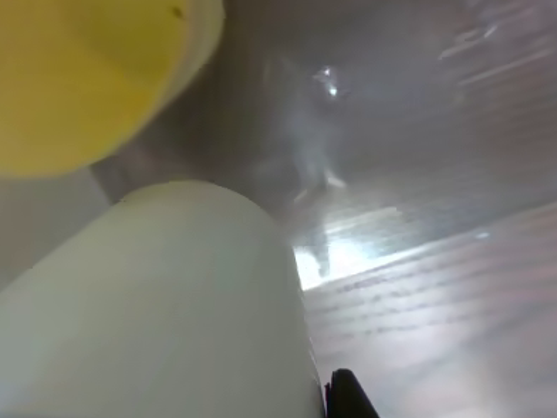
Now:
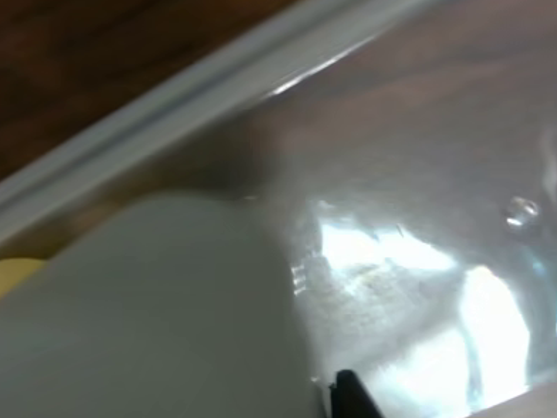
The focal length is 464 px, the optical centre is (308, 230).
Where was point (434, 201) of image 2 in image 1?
out of view
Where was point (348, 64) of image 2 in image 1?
out of view
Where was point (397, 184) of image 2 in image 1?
out of view
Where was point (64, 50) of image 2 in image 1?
out of view
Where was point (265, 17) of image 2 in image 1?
out of view
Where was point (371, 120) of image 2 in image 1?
out of view
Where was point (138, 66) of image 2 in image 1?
out of view
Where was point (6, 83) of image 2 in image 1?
out of view
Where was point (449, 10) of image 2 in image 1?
out of view
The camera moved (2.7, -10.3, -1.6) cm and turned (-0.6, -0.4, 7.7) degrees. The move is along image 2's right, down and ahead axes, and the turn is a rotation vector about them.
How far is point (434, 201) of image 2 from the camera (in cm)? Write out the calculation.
Same point in image 1: out of view, so can't triangulate
Depth ≈ 16.2 cm
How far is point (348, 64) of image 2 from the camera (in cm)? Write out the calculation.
Same point in image 1: out of view, so can't triangulate
Depth ≈ 14.2 cm
